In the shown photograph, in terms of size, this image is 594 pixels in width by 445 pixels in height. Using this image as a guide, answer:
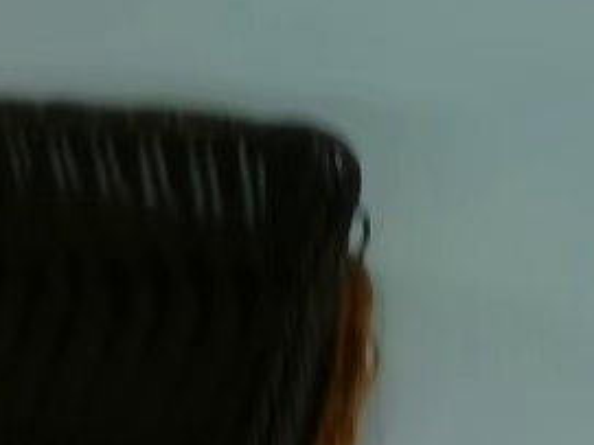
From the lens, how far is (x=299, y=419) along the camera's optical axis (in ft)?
1.78

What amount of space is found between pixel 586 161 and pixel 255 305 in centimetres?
19.3

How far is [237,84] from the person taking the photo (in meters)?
0.74

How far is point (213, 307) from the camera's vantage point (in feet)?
2.20

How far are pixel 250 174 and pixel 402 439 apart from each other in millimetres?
151

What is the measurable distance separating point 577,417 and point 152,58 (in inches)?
12.08

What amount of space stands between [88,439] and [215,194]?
5.28 inches

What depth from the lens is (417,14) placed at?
0.75 metres

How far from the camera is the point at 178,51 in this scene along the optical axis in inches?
29.69

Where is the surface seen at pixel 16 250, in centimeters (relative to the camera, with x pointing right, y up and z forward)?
(-14.3, -1.5, 69.3)

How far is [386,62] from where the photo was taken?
2.428 ft

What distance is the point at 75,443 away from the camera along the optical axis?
652 mm

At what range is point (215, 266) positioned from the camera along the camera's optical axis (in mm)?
675

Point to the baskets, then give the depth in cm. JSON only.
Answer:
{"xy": [12, 340], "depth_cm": 67.9}

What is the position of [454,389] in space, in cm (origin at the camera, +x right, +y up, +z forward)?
(7.8, -8.3, 65.9)
